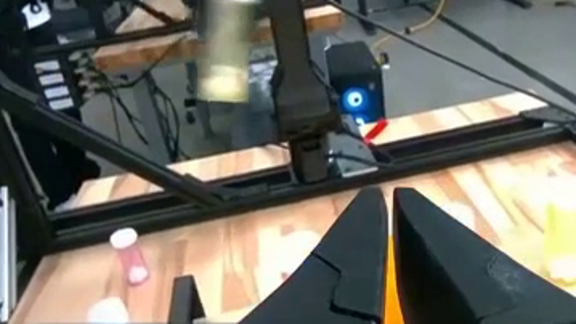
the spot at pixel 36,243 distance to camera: 69.7 cm
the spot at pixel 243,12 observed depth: 28.3 cm
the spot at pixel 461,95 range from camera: 287.9 cm
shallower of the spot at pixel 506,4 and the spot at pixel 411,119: the spot at pixel 411,119
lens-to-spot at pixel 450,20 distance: 417.4 cm
